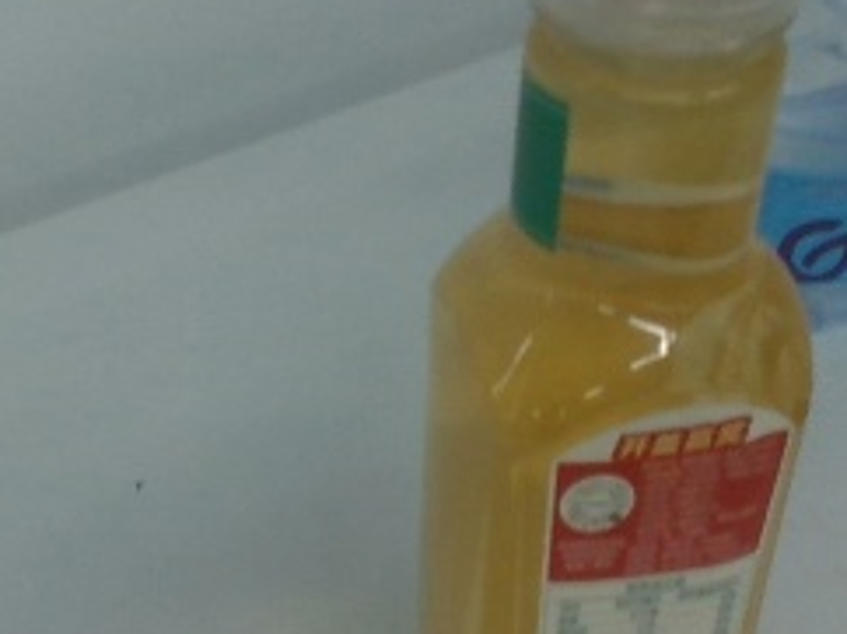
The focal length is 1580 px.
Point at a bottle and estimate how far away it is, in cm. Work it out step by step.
Location: (617, 334)
Edges: (430, 346), (811, 361)
Size in pixels = √((811 − 430)² + (361 − 346)²) = 381 px
Physical size ≈ 6.5 cm
Distance = focal length × physical size / size in pixels = 1580 × 6.5 / 381 = 27.0 cm
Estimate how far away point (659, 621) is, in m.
0.293
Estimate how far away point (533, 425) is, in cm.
26.3
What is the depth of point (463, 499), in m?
0.292
